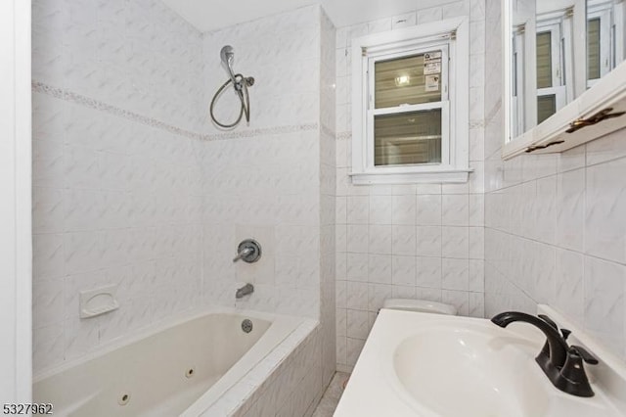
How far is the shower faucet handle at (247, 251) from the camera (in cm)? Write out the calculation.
Edge pixels: (236, 251), (262, 251)
Actual span: about 17.4 cm
Span in pixels = 262 - 236 = 26 px
Focal length: about 290 px
Distance = focal length * actual span / span in pixels = 290 * 17.4 / 26 = 194.1 cm
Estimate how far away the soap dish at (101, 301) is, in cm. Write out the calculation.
Edge pixels: (79, 306), (117, 297)
Actual span: about 19.5 cm
Span in pixels = sqrt((117 - 79)^2 + (306 - 297)^2) = 39 px
Distance = focal length * actual span / span in pixels = 290 * 19.5 / 39 = 145.0 cm
